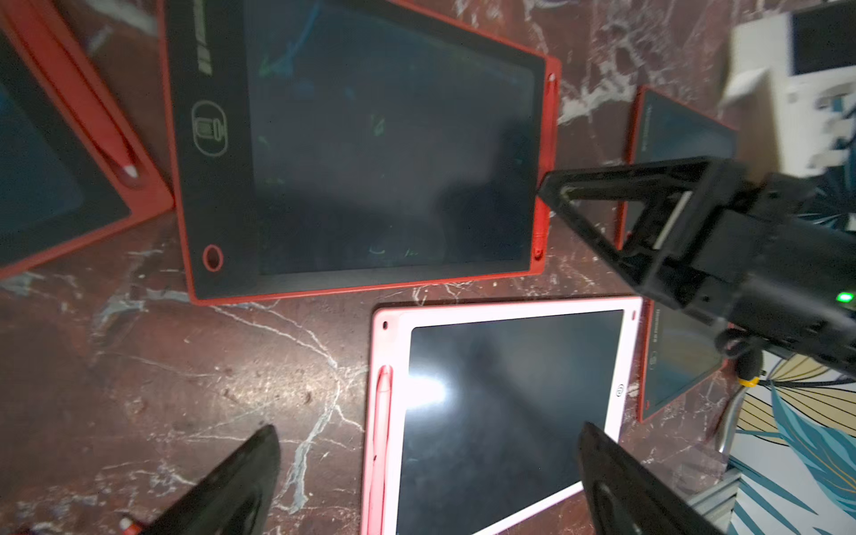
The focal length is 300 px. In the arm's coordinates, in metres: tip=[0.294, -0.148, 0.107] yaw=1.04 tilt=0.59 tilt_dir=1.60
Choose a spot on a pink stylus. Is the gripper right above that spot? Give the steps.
Pink stylus: at (383, 416)
Spot straight below the gripper: (349, 336)
Error right in the image ≈ 0.017 m
Error up in the image ≈ -0.051 m
Image right, in the arm's axes = (cos(yaw), sin(yaw)) = (cos(1.04), sin(1.04)) = (0.506, 0.862)
Image up, in the arm's axes = (-sin(yaw), cos(yaw)) = (-0.862, 0.506)
Move = error right * image right + error up * image up = 0.017 * (0.506, 0.862) + (-0.051) * (-0.862, 0.506) = (0.053, -0.011) m
Target = tip + move = (0.294, -0.148) + (0.053, -0.011) = (0.347, -0.159) m
Distance to move = sqrt(0.053^2 + (-0.011)^2) = 0.054 m
Lined up (within 0.02 m)? 0.054 >= 0.02, so no
